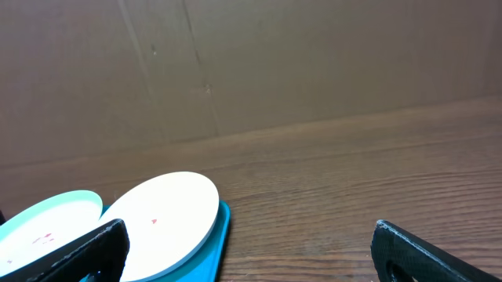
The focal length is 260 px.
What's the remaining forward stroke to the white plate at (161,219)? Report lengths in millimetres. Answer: approximately 217 mm
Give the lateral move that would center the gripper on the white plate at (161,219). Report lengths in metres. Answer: left: 0.130 m
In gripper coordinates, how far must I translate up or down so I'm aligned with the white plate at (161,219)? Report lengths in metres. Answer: down: 0.190 m
